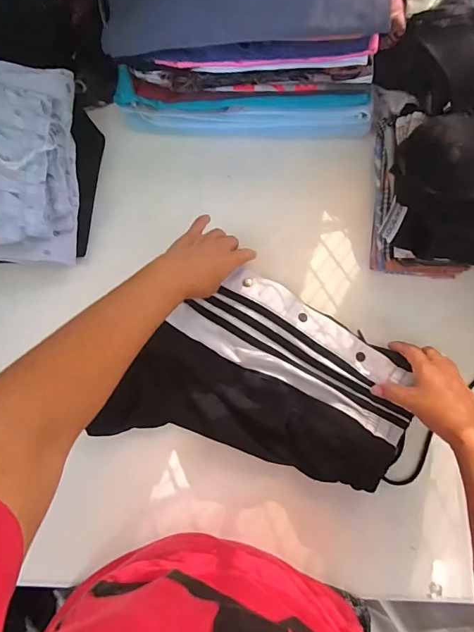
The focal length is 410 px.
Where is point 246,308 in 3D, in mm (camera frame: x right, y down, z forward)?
(11, -10, 501)

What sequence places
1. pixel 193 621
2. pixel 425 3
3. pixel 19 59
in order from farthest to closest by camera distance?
pixel 19 59 > pixel 425 3 > pixel 193 621

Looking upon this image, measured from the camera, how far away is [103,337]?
0.303 meters

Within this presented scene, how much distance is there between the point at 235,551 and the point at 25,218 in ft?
1.361

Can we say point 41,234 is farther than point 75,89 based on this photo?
No

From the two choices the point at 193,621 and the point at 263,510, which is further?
the point at 263,510

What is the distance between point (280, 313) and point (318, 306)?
2.49 inches

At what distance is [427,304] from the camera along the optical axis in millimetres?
535

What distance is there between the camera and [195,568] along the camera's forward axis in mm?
355

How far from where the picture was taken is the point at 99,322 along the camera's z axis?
1.014ft

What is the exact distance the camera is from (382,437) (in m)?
0.466

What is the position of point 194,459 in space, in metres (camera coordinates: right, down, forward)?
(-0.054, 0.178, 0.512)

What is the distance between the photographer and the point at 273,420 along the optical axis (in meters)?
0.483

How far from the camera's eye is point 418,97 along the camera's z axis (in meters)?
0.534

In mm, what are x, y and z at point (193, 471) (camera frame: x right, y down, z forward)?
(-55, 191, 510)

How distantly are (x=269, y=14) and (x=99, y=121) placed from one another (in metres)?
0.263

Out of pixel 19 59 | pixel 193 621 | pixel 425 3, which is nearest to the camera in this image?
pixel 193 621

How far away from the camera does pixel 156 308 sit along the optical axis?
0.356m

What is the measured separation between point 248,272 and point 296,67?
0.249 meters

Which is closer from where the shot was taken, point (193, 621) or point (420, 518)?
point (193, 621)

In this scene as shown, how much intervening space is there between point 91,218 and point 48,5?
26.6cm

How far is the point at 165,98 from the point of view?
1.624 ft

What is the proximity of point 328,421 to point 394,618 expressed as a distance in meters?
0.567
